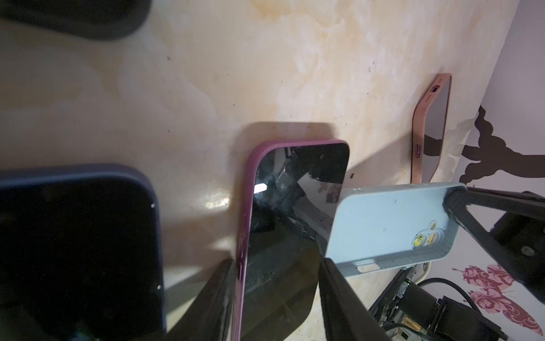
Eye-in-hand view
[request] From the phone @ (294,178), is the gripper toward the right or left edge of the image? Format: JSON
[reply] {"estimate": "left"}
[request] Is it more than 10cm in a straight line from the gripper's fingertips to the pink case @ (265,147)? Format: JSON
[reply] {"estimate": false}
